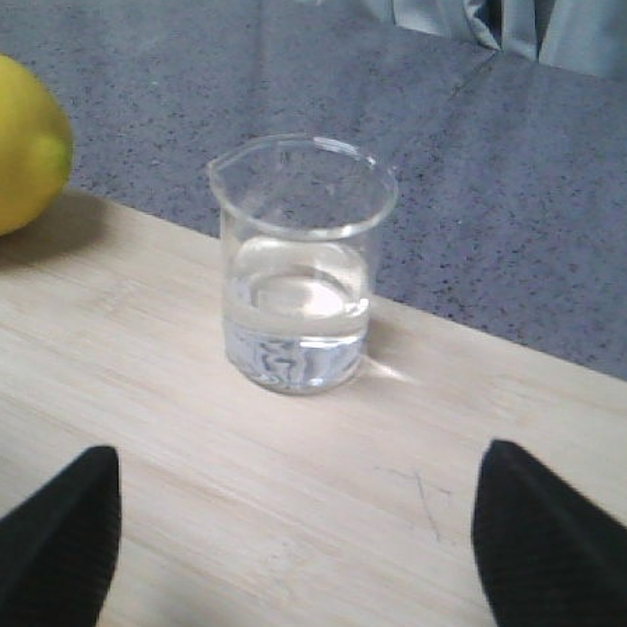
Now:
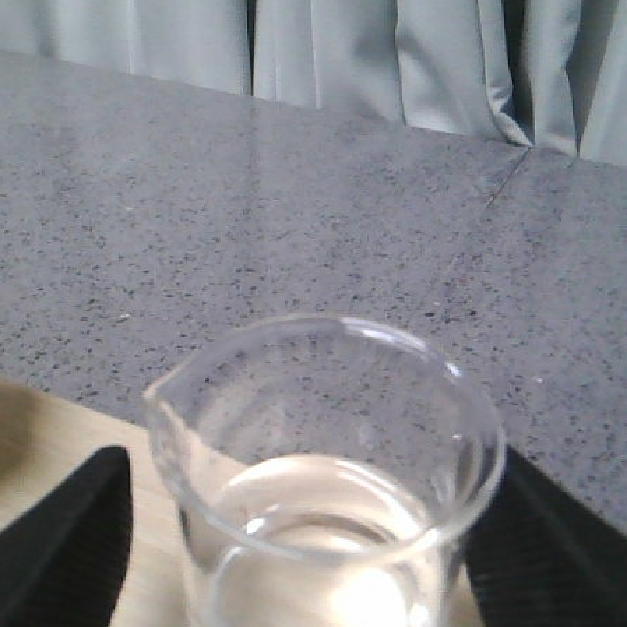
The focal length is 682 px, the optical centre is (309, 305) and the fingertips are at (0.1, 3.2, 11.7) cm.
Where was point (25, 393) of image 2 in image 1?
[96, 199]
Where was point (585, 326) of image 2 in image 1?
[503, 188]
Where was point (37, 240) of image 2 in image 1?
[83, 103]
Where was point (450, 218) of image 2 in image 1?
[417, 105]
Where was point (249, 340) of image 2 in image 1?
[262, 148]
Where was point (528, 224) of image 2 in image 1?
[480, 113]
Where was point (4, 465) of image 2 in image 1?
[89, 239]
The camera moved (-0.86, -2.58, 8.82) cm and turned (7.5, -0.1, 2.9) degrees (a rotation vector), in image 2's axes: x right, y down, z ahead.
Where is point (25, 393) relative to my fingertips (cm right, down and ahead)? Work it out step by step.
In image 1: (96, 199)
Lens distortion: small
With the camera's turn undone = (96, 199) rotated by (-7.5, 0.1, -2.9) degrees = (97, 300)
Shift in y = 300 - 393 = -93 px
Pixels from centre = 300 - 305 = -5 px
Depth = (focal length × move down - pixels from centre × move ahead) / shift = (682 × (-2.58) - (-5) × 8.82) / (-93) = (-1759.56 - (-44.1)) / (-93) = -1715.46 / (-93) = 18.4 cm
Right of the camera = (x - centre x) × depth / focal length = (25 - 309) × 18.4 / 682 = -7.7 cm
Down from the camera = (y - centre y) × depth / focal length = (393 - 305) × 18.4 / 682 = 2.4 cm
From the fingertips = (right, down, depth) - fingertips = (-7.7, 2.4, 18.4) - (0.1, 3.2, 11.7) = (-7.8, -0.8, 6.7) cm
Is that point where the fingertips would close? no
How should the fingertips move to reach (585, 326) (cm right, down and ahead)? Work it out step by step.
In image 1: (503, 188)
Lens distortion: small
With the camera's turn undone = (503, 188) rotated by (-7.5, 0.1, -2.9) degrees = (498, 269)
Shift in x = 498 - 585 = -87 px
Pixels from centre = 498 - 309 = 189 px
Depth = (focal length × move right - pixels from centre × move ahead) / shift = (682 × (-0.86) - 189 × 8.82) / (-87) = (-586.52 - 1666.98) / (-87) = -2253.5 / (-87) = 25.9 cm
Right of the camera = (x - centre x) × depth / focal length = (585 - 309) × 25.9 / 682 = 10.5 cm
Down from the camera = (y - centre y) × depth / focal length = (326 - 305) × 25.9 / 682 = 0.8 cm
From the fingertips = (right, down, depth) - fingertips = (10.5, 0.8, 25.9) - (0.1, 3.2, 11.7) = (10.4, -2.4, 14.2) cm
Is that point where the fingertips would close? no
